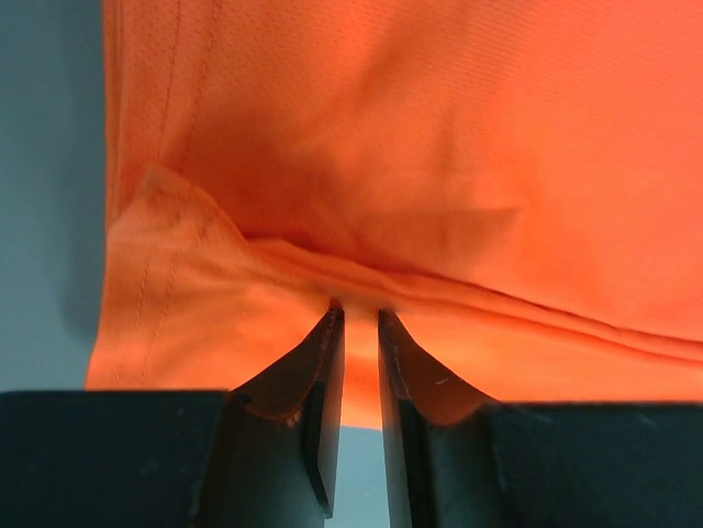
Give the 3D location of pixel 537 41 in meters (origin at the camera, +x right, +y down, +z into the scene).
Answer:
(0.044, -0.054, 0.102)

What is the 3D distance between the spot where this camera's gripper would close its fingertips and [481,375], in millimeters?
70

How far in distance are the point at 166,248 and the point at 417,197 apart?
0.076 meters

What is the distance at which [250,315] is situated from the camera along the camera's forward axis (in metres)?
0.148

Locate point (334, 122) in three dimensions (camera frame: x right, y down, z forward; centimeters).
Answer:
(-0.6, -3.7, 11.2)

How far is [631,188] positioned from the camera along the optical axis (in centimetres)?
13.2

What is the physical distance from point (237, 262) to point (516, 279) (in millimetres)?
93

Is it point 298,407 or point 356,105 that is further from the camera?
point 356,105

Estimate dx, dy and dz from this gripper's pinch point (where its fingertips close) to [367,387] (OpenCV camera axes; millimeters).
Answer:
(3, 33, 33)

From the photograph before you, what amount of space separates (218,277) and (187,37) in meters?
0.068

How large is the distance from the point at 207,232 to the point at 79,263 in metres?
0.051

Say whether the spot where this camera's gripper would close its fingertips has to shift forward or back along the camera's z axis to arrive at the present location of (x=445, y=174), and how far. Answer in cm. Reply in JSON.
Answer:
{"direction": "back", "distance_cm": 2.5}

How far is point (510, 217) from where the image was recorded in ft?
0.438

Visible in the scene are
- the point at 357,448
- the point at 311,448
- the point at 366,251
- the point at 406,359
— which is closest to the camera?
the point at 311,448

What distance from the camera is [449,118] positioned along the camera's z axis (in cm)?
11.3

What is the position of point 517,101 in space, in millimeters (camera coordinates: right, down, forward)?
(42, -42, 111)

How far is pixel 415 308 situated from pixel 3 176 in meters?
0.128

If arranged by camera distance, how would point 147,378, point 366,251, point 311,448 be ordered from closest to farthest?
1. point 311,448
2. point 366,251
3. point 147,378

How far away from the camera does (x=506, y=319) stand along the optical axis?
0.525 feet

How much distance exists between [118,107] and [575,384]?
204mm

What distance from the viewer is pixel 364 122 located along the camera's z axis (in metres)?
0.113

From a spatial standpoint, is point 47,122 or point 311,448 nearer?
point 311,448

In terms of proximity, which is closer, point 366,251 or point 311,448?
point 311,448

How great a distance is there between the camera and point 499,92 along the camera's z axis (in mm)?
109

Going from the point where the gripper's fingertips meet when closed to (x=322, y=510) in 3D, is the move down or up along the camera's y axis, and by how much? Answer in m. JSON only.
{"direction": "down", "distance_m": 0.029}

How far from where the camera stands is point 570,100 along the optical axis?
0.112m

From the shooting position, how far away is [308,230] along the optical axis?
0.132 metres
